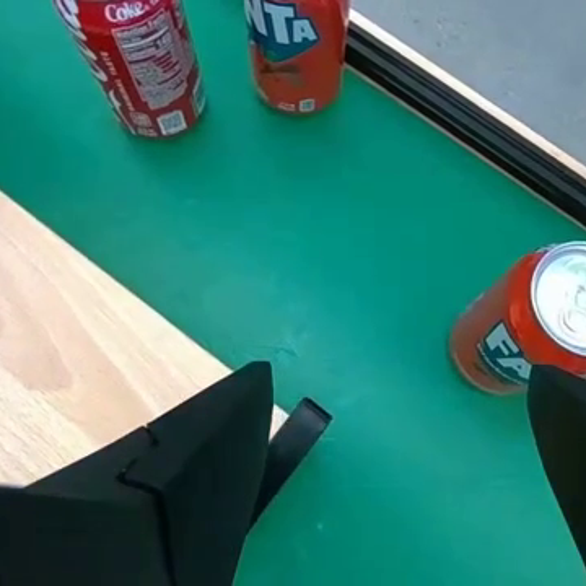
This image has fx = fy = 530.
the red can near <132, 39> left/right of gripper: left
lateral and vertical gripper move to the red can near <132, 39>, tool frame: 13.1 cm to the left and 8.6 cm up
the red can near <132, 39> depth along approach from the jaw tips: 21.6 cm
